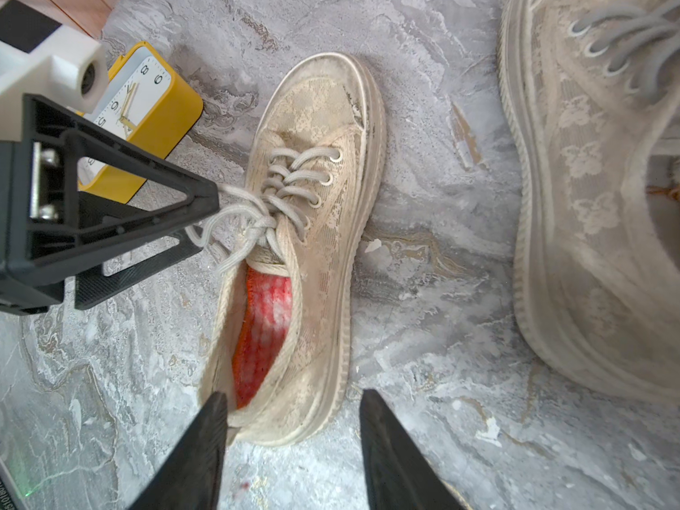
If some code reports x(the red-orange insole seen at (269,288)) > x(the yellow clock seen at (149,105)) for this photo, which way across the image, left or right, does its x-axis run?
right
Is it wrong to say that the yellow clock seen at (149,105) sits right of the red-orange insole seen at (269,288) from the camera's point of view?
yes
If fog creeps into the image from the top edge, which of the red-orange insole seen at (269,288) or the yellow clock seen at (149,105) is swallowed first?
the yellow clock
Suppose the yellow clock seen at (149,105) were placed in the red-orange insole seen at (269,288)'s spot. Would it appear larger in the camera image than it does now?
yes
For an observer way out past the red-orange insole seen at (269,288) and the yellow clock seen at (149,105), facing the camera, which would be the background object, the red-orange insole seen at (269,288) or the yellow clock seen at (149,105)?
the red-orange insole
